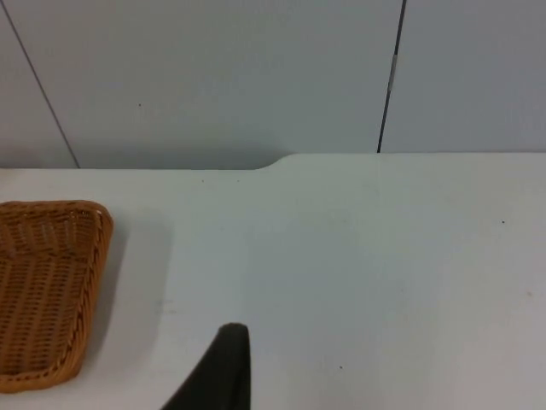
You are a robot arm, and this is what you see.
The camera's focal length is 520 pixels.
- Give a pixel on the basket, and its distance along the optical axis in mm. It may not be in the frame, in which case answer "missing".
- <51, 282>, 553 mm
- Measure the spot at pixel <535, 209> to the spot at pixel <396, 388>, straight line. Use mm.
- 283 mm
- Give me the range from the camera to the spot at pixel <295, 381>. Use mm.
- 481 mm
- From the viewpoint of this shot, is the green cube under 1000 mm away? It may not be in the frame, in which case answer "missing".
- missing
